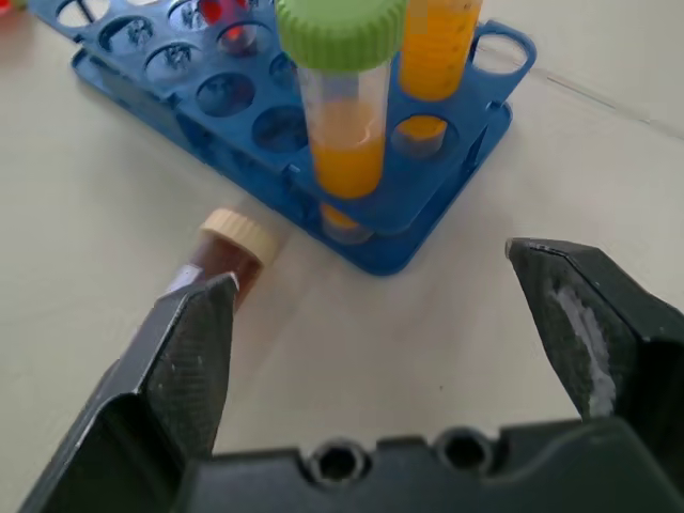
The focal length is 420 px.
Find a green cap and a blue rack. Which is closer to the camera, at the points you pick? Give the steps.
Green cap: pixel (326, 34), depth: about 10.1 cm
Blue rack: pixel (229, 107), depth: about 19.5 cm
Comparison: 10.1 < 19.5
Closer: green cap
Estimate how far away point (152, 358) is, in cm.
6.5
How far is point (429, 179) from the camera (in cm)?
17.1
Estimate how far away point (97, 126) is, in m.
0.240
